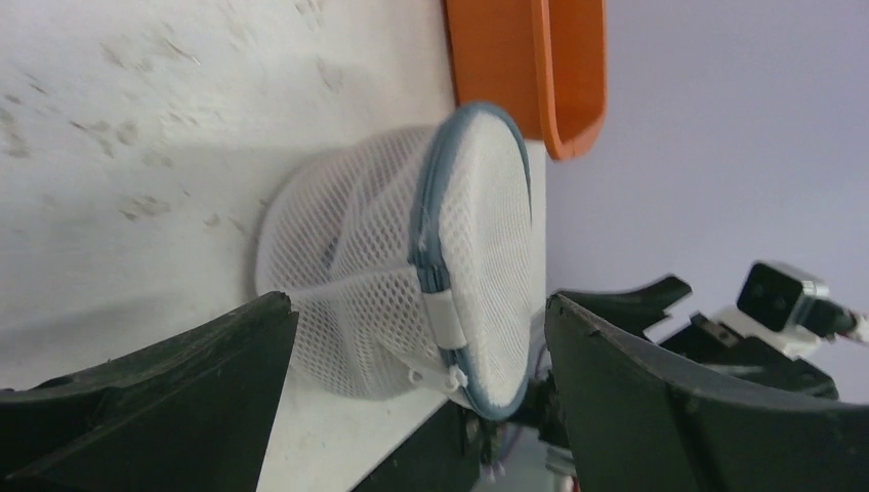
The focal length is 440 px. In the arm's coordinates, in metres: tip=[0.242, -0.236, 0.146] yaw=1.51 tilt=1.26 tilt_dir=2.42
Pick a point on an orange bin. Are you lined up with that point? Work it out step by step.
Orange bin: pixel (529, 43)
Spot straight below the gripper: (176, 280)
Offset right in the picture ≈ 0.245 m
Offset up in the picture ≈ 0.186 m
Picture right, in the arm's axes = (cos(yaw), sin(yaw)) = (cos(1.51), sin(1.51)) = (0.061, 0.998)
Picture up, in the arm's axes = (-sin(yaw), cos(yaw)) = (-0.998, 0.061)
Move = offset right · picture right + offset up · picture up = 0.245 · (0.061, 0.998) + 0.186 · (-0.998, 0.061) = (-0.171, 0.256) m
Goal = tip + move = (0.242, -0.236) + (-0.171, 0.256) = (0.071, 0.020) m
Length of the move = √((-0.171)² + 0.256²) = 0.308 m
Lined up (within 0.02 m)? 0.308 ≥ 0.02, so no
